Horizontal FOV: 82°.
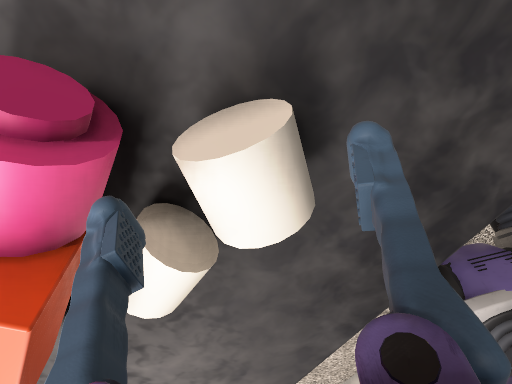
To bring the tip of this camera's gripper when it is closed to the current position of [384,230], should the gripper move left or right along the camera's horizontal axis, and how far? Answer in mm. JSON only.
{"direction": "right", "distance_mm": 43}

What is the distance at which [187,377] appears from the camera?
1.351ft

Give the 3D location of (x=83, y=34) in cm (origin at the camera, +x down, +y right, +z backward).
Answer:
(-9.4, -10.3, -17.5)

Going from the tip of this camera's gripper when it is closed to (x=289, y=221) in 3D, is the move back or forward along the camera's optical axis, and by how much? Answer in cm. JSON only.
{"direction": "forward", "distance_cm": 4.0}

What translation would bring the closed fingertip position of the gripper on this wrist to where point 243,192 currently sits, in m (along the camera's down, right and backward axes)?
(0.003, 0.002, -0.021)

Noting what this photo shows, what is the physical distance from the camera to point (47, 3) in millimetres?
165

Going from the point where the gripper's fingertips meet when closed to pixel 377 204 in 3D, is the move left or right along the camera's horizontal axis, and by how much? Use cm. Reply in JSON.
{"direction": "right", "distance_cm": 4.5}

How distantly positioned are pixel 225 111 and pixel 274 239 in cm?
9.3

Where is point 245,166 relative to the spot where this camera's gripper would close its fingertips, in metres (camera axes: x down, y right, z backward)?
(-0.010, 0.003, -0.013)

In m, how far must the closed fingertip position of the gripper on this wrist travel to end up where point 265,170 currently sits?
0.023

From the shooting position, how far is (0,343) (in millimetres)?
141

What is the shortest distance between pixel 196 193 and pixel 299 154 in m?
0.065

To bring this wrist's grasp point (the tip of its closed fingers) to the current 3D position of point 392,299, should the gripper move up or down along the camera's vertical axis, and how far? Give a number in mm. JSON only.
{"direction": "down", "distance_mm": 27}

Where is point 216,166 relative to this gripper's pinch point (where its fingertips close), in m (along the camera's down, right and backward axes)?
(-0.010, -0.012, -0.013)

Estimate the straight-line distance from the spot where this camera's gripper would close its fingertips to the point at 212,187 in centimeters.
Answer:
2.7

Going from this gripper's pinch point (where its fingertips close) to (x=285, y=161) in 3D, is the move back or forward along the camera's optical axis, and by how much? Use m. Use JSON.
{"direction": "forward", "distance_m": 0.023}

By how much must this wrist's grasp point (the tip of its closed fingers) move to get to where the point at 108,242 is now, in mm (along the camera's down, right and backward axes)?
(22, -46, 28)

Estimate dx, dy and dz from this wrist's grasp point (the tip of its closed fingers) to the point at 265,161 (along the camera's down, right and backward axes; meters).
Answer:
(-0.013, 0.013, -0.015)

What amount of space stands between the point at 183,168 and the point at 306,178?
74 millimetres

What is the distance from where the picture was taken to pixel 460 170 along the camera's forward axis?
0.254m
